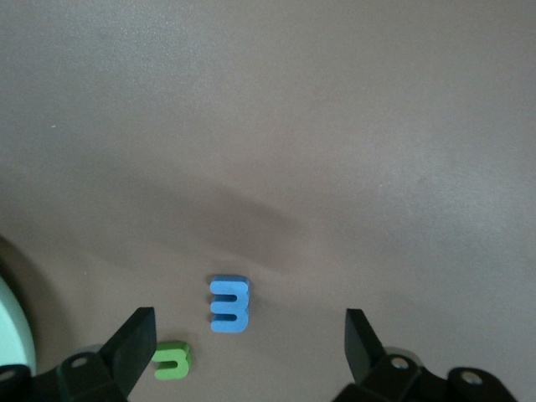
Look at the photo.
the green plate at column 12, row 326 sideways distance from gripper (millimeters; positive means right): -136
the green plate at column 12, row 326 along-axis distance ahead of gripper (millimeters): 18
